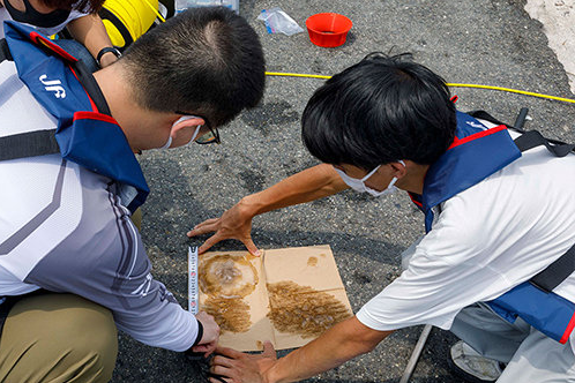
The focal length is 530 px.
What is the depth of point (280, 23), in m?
4.250
